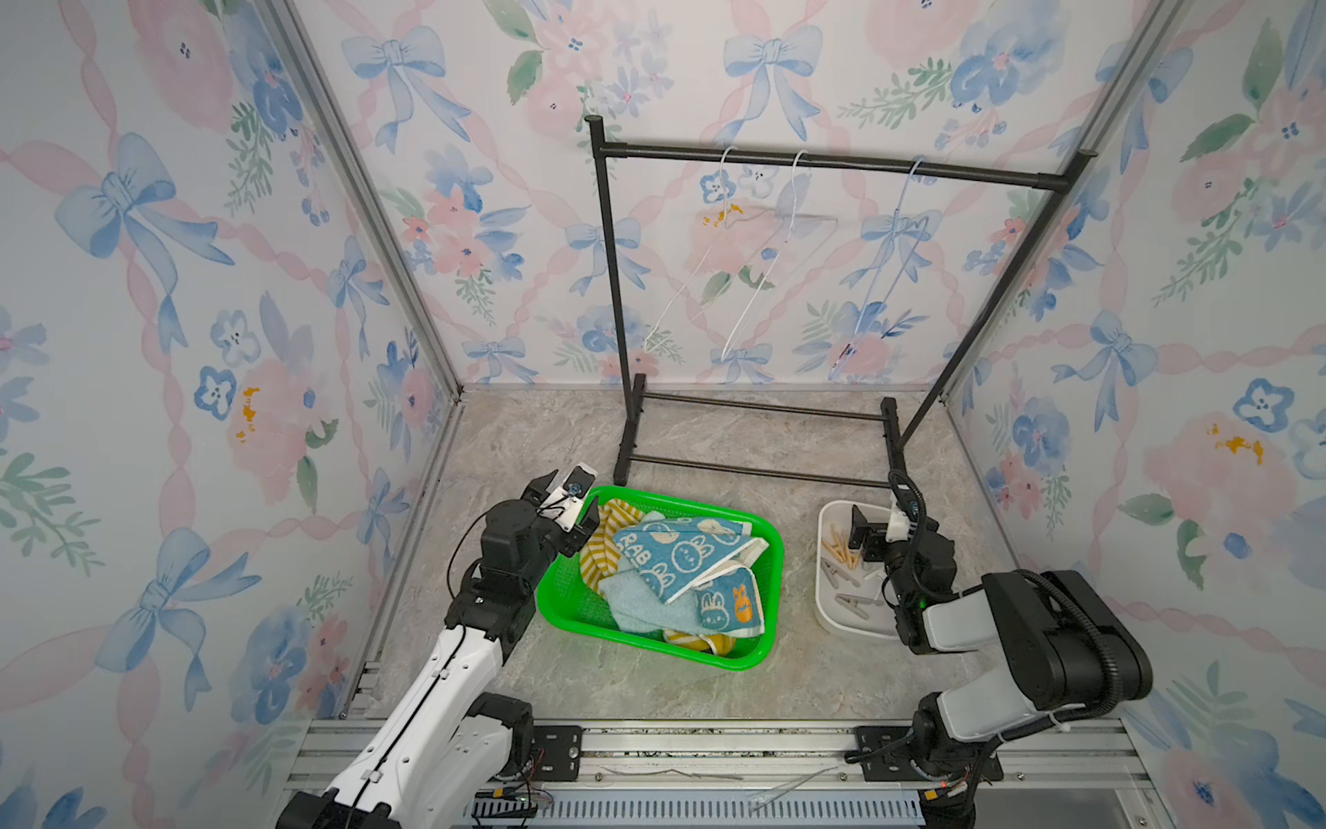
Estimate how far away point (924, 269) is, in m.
1.041
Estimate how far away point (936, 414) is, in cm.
120.6
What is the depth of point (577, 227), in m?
0.964
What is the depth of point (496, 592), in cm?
60.5
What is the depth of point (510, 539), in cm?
57.8
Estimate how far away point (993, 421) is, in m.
1.098
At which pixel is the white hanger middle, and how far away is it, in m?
(793, 231), 0.975 m
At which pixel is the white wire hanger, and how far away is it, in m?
(753, 360), 1.218 m
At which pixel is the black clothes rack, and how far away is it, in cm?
(626, 460), 108.4 cm
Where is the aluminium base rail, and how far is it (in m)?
(554, 774), 0.740 m
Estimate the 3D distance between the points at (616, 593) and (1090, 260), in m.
0.951
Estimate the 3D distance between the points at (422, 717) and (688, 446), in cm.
74.6
